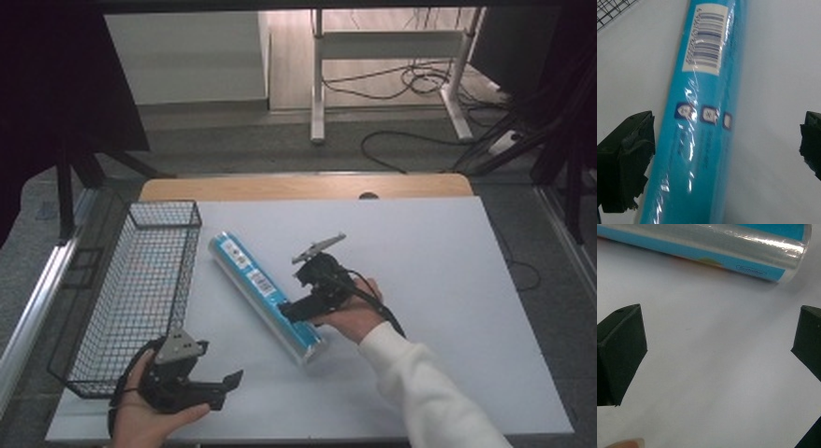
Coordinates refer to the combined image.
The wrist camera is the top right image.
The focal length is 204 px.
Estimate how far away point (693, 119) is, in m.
0.128
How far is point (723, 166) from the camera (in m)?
0.135
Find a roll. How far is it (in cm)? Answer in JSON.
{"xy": [700, 121], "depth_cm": 12.8}
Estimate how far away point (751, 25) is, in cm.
21.6
